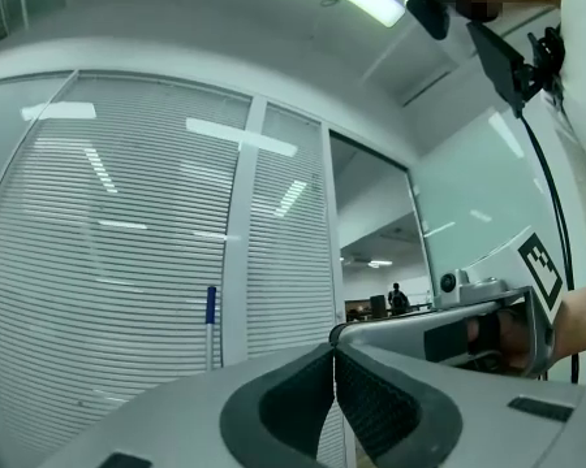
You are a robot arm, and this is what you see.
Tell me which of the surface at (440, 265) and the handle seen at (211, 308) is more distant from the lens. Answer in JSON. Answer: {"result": "surface at (440, 265)"}
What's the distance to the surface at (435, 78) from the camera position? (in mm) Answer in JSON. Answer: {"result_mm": 1744}
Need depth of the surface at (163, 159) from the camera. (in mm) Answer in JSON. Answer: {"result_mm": 796}
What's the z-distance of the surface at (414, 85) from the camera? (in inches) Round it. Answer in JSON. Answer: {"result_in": 78}
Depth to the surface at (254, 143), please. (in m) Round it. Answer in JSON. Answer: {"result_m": 1.00}
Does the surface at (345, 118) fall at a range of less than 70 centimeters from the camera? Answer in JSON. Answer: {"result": false}
